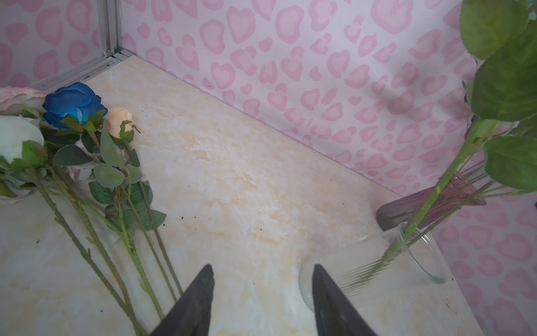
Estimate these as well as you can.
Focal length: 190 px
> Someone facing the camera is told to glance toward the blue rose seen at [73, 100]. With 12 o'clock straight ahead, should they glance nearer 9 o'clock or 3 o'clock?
3 o'clock
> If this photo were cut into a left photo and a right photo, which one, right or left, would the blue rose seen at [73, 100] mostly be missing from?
Right
